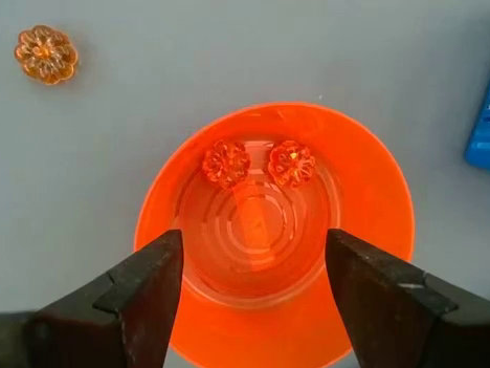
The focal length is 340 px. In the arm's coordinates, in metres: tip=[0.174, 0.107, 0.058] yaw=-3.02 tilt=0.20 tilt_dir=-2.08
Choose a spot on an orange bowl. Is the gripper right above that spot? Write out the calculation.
Orange bowl: pixel (274, 226)
Going straight down, the gripper lands at: (228, 200)
Error right in the picture ≈ 0.024 m
Error up in the picture ≈ -0.015 m
Picture right, in the arm's axes = (cos(yaw), sin(yaw)) = (cos(-3.02), sin(-3.02)) = (-0.993, -0.121)
Picture up, in the arm's axes = (-sin(yaw), cos(yaw)) = (0.121, -0.993)
Move = error right × picture right + error up × picture up = 0.024 × (-0.993, -0.121) + (-0.015) × (0.121, -0.993) = (-0.026, 0.012) m
New position = tip + move = (0.174, 0.107) + (-0.026, 0.012) = (0.148, 0.119) m
Distance to move = √((-0.026)² + 0.012²) = 0.029 m
Lined up (within 0.02 m)? 0.029 ≥ 0.02, so no
